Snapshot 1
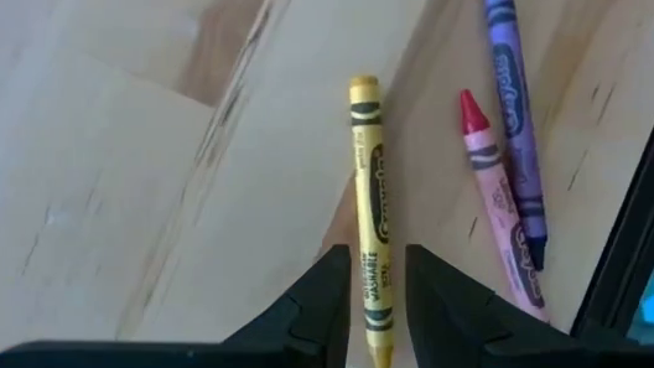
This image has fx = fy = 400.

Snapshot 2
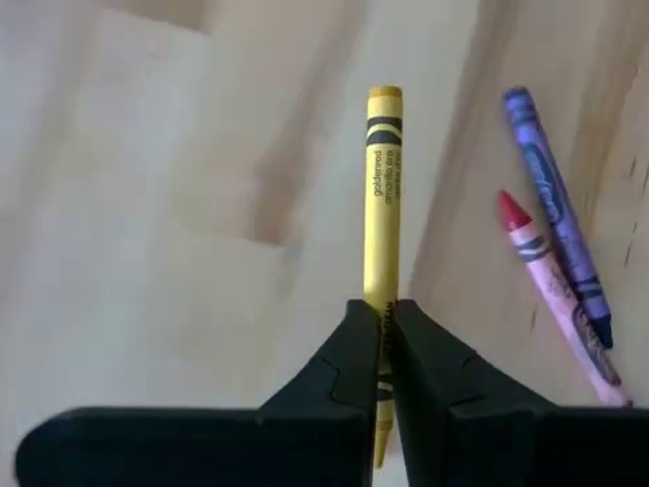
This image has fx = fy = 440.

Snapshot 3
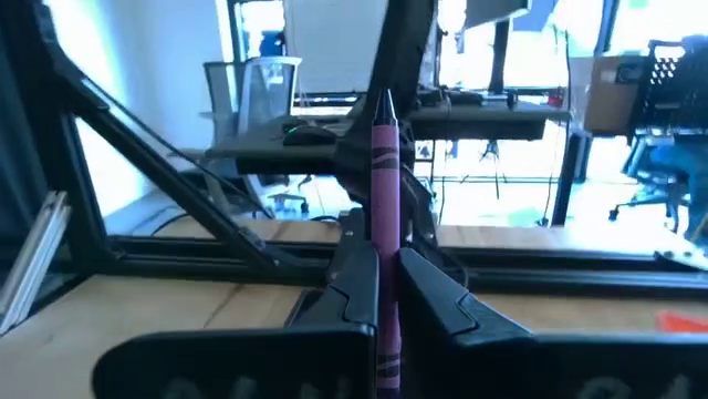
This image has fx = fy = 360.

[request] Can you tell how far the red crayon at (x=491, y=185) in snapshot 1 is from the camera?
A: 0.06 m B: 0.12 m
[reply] B: 0.12 m
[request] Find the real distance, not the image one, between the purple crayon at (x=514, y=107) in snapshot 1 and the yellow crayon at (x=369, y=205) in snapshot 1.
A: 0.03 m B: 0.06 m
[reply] B: 0.06 m
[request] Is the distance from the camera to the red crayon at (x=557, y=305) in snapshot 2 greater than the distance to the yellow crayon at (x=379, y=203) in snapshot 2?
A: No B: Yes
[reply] B: Yes
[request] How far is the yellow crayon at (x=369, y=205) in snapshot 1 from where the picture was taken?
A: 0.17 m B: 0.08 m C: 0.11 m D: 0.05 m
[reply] C: 0.11 m
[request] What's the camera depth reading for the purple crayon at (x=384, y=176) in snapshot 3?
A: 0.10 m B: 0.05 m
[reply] A: 0.10 m
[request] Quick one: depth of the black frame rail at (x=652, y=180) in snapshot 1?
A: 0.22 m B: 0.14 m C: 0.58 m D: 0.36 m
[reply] B: 0.14 m
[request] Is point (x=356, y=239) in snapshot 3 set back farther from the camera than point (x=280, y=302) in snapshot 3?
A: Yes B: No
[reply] A: Yes
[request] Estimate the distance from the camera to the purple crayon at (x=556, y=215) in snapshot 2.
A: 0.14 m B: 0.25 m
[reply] A: 0.14 m
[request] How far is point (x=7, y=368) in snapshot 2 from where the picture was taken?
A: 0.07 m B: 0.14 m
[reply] B: 0.14 m
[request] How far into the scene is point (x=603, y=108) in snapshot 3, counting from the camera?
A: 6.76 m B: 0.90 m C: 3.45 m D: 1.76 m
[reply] D: 1.76 m
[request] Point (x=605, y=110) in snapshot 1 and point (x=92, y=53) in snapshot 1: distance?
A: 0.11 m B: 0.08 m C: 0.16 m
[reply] C: 0.16 m
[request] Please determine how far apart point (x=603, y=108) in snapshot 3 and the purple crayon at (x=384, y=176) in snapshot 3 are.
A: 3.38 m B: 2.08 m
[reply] B: 2.08 m
